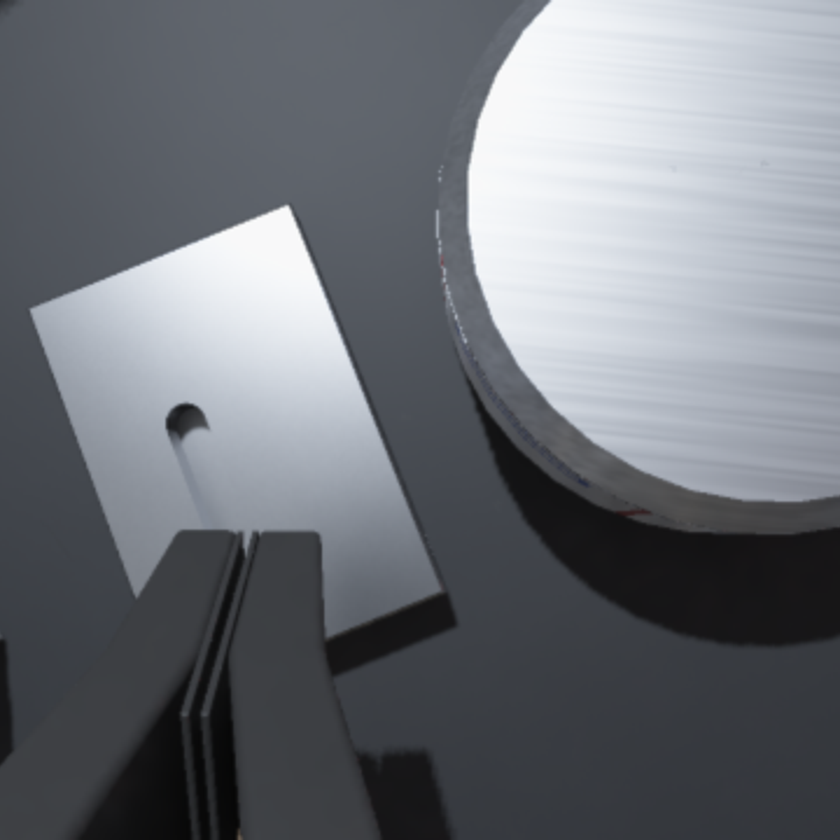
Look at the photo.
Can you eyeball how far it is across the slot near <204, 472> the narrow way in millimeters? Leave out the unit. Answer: 6
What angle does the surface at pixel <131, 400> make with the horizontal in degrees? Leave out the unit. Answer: 0
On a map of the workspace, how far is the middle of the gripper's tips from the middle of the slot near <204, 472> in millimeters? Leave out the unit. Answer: 24
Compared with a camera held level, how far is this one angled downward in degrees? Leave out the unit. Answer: 84
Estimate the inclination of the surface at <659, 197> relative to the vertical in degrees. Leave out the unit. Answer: 90
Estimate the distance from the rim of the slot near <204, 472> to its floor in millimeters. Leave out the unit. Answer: 6
